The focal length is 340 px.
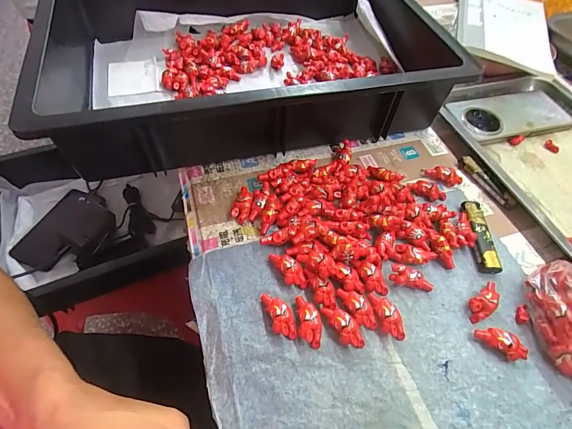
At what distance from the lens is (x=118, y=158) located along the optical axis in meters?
0.34

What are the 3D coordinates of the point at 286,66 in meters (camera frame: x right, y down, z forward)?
(0.001, -0.210, 0.487)

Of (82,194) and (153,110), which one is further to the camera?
(82,194)

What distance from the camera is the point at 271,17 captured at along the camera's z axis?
1.738 feet

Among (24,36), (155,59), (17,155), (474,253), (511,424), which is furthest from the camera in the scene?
(24,36)

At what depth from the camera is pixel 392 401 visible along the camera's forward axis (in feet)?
0.84

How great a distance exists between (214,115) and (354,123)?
167 millimetres

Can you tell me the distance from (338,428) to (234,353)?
94mm

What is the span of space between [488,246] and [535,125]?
0.734ft

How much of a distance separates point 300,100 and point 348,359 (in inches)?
9.35

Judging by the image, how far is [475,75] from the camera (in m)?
0.36

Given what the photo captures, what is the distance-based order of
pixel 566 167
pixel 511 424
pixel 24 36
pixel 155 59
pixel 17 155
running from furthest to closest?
pixel 24 36, pixel 17 155, pixel 155 59, pixel 566 167, pixel 511 424

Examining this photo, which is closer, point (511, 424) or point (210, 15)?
point (511, 424)

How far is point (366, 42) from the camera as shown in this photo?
601 mm

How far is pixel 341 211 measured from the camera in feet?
1.10

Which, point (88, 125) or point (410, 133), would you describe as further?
point (410, 133)

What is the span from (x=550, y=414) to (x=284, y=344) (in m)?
0.21

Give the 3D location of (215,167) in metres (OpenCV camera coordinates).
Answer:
(-0.079, -0.053, 0.389)

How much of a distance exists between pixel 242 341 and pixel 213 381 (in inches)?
1.40

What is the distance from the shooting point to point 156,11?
1.573 ft

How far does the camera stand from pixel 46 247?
59.9 centimetres

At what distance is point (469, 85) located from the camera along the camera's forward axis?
46.5 cm

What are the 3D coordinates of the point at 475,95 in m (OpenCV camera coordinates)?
(0.268, -0.168, 0.477)
